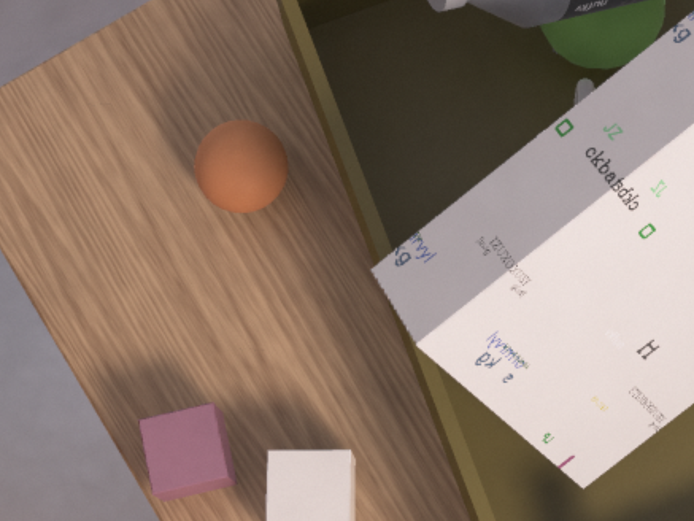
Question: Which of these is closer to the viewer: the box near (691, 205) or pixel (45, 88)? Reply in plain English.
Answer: Of the box near (691, 205) and pixel (45, 88), the one in front from the camera's view is the box near (691, 205).

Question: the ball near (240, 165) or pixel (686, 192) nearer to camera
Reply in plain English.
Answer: In the comparison between the ball near (240, 165) and pixel (686, 192), the closer to the camera is pixel (686, 192).

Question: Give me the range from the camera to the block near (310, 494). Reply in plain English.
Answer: In camera coordinates, the block near (310, 494) has a depth of 1.015 m.

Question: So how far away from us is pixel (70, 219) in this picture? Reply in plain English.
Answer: Pixel (70, 219) sits 1.110 m from the camera.

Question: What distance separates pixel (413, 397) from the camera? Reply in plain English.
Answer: Along the camera's viewing axis, pixel (413, 397) is 1.071 m out.

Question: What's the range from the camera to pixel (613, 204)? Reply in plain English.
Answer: The estimated depth of pixel (613, 204) from the camera is 0.840 m.

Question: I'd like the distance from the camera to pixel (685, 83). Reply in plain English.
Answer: Pixel (685, 83) lies at roughly 0.838 m from the camera.

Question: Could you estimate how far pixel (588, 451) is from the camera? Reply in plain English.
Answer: Pixel (588, 451) has a depth from the camera of 0.973 m.

